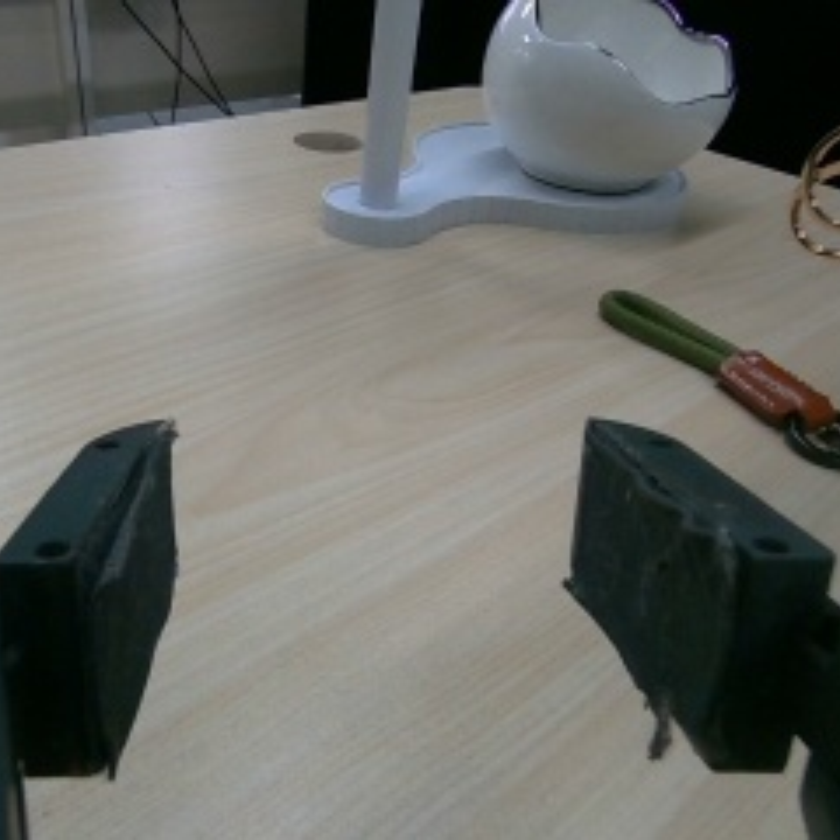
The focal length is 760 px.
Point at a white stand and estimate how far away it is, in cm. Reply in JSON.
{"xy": [463, 183], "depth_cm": 42.5}
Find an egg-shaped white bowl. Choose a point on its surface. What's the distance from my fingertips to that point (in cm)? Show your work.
Where the fingertips would meet: pixel (382, 470), depth ≈ 11.4 cm
Egg-shaped white bowl: pixel (610, 82), depth ≈ 36.9 cm
Ahead = object depth - fingertip depth = 36.9 - 11.4 = 25.5 cm
Right of the fingertips ≈ 13.3 cm
Down from the fingertips ≈ -17.3 cm
Distance = sqrt(ahead^2 + right^2 + down^2) = sqrt(25.5^2 + 13.3^2 + (-17.3)^2) = 33.6 cm
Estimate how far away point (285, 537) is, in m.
0.213
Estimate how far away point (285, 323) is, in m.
0.311
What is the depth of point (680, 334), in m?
0.313
